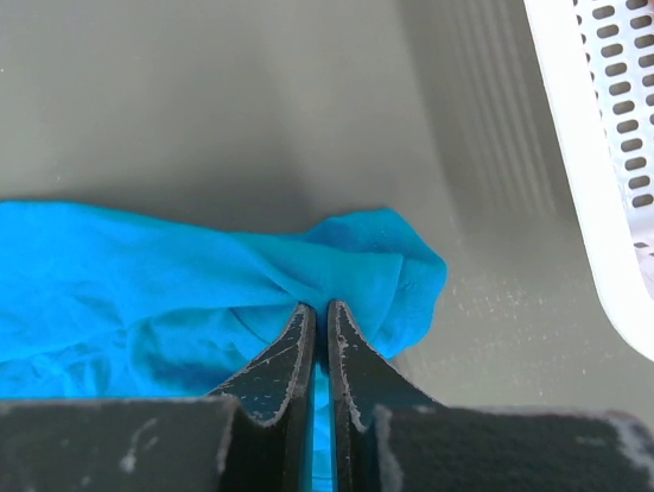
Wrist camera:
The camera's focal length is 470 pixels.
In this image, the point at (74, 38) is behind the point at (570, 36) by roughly 4.9 inches.
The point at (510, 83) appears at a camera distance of 9.3 inches.
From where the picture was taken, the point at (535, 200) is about 9.5 inches away.
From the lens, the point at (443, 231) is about 9.7 inches away.
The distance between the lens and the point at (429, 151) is 9.6 inches.
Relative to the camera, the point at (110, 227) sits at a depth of 9.2 inches.
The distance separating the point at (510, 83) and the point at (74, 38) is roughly 9.5 inches.
